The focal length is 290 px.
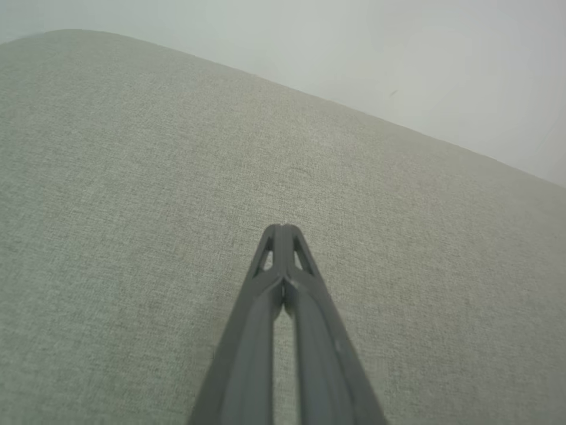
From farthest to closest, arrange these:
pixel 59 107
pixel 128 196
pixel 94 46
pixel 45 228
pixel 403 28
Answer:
pixel 403 28
pixel 94 46
pixel 59 107
pixel 128 196
pixel 45 228

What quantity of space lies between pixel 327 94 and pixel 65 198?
563 millimetres

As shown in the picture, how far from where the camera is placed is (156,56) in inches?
14.18

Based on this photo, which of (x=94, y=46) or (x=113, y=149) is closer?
(x=113, y=149)

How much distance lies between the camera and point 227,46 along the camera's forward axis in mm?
572

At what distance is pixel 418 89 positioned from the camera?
610 mm

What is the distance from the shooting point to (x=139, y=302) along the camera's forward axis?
5.76 inches

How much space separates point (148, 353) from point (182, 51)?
0.602 metres

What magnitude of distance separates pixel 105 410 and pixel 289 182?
0.186 meters

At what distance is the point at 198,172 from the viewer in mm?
217

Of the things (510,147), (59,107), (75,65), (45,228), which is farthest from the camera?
(510,147)

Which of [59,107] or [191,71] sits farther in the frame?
[191,71]

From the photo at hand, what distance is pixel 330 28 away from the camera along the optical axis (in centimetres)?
54.8

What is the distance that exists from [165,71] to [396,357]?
0.359m

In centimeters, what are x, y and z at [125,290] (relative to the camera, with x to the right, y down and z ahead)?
(-8.4, 4.2, 14.8)

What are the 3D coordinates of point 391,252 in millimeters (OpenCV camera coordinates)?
(83, 30, 220)

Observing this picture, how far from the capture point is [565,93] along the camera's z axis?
59.7 cm

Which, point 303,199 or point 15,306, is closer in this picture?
point 15,306

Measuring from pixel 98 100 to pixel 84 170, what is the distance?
97 mm

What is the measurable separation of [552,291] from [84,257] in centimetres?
36.5

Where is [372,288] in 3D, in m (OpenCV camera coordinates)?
(0.061, 0.052, 0.194)

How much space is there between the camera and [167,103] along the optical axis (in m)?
0.272

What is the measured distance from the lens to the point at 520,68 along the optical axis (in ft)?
1.879
